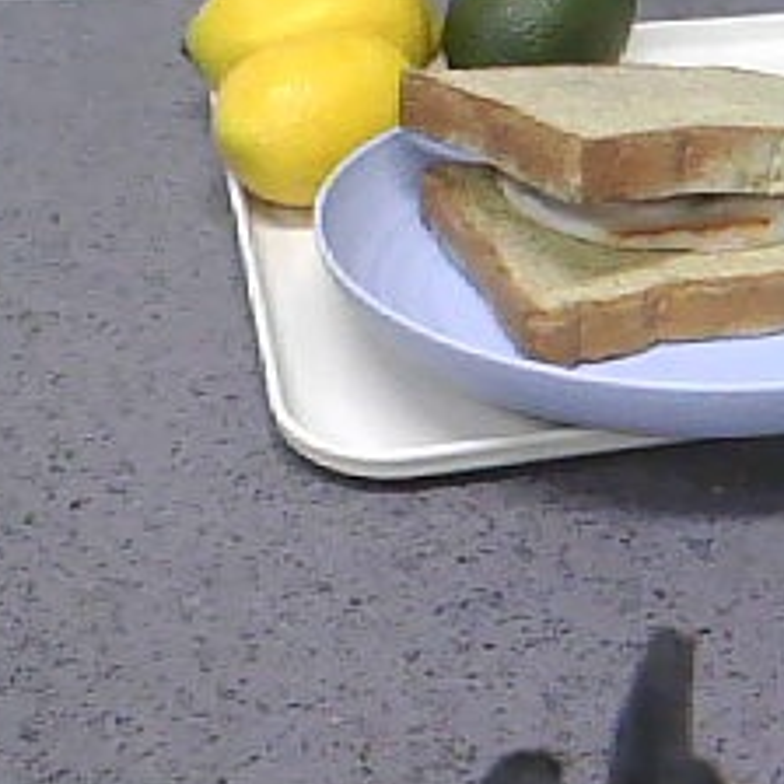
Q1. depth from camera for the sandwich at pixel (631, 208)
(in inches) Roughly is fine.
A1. About 20 inches.

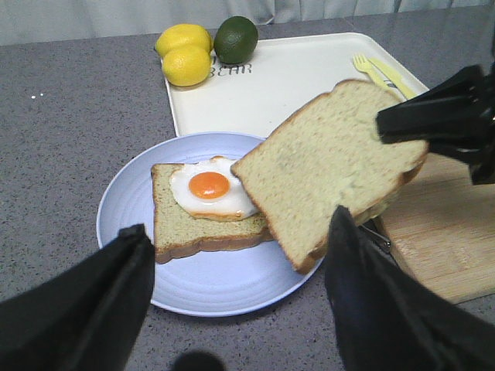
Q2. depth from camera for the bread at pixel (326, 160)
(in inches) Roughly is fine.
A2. About 12 inches.

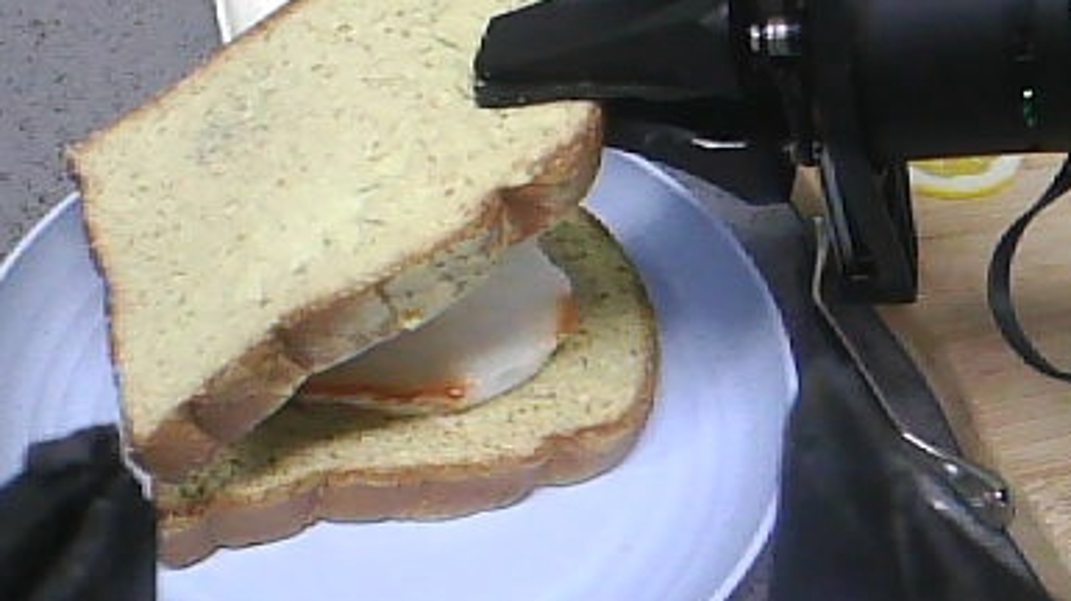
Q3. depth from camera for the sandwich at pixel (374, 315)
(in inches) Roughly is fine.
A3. About 12 inches.

